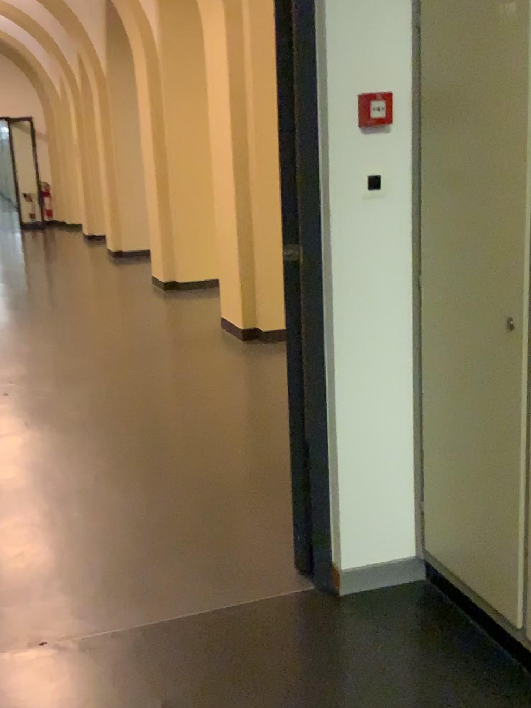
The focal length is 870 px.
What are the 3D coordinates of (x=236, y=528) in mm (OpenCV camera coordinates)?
(-114, 671, 3340)

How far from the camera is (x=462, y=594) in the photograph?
260cm

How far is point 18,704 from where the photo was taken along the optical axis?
2273mm

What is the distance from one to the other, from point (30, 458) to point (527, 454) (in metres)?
2.68

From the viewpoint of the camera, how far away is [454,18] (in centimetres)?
225

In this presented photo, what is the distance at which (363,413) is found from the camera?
2691mm

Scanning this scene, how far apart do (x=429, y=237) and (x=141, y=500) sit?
69.8 inches

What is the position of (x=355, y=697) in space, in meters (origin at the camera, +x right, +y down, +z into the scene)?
(0.23, 0.89, 2.28)

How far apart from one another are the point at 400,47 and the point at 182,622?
1.82 meters

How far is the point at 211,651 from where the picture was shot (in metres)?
2.50

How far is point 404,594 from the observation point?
283 cm

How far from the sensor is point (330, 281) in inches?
101

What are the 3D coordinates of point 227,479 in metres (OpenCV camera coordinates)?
(-0.17, 0.55, 3.82)

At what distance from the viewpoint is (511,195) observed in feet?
6.85

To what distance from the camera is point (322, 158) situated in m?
2.48

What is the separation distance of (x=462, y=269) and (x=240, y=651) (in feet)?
4.08

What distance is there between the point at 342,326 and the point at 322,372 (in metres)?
0.15
